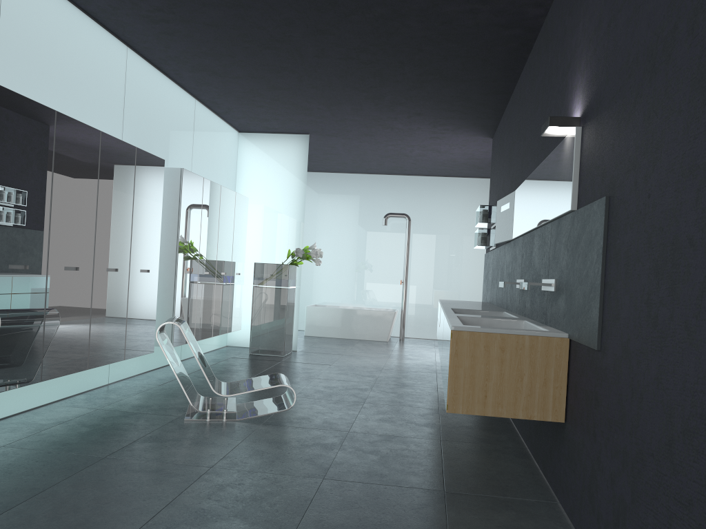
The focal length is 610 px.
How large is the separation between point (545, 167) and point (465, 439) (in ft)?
7.88

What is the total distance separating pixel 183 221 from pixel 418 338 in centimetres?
775

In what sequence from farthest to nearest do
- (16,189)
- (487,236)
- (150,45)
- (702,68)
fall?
(487,236) → (150,45) → (16,189) → (702,68)

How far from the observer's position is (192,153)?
8.76 m

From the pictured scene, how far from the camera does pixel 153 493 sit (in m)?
3.65

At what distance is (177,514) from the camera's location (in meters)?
3.37

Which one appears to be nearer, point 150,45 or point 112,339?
point 112,339

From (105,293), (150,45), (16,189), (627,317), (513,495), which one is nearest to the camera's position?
(627,317)

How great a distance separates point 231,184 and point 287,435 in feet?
20.8

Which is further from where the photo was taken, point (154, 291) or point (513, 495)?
point (154, 291)

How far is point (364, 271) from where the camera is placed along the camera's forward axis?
14.3 metres

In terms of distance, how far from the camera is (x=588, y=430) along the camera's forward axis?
3.31m

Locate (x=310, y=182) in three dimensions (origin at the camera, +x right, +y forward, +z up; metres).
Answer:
(-1.01, 14.49, 2.27)

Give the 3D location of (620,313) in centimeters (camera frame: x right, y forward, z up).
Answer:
(126, 287, -17)

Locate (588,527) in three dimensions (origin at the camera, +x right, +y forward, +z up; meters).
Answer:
(1.23, 3.20, -1.31)

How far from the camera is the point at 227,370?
8251 mm

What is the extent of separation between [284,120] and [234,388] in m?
5.38

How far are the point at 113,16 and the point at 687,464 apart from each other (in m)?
6.19

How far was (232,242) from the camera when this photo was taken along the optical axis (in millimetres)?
9503

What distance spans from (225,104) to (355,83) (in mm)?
2343

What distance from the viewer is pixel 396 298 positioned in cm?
1423

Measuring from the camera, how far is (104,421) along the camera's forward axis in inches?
206

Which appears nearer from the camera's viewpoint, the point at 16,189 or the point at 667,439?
the point at 667,439
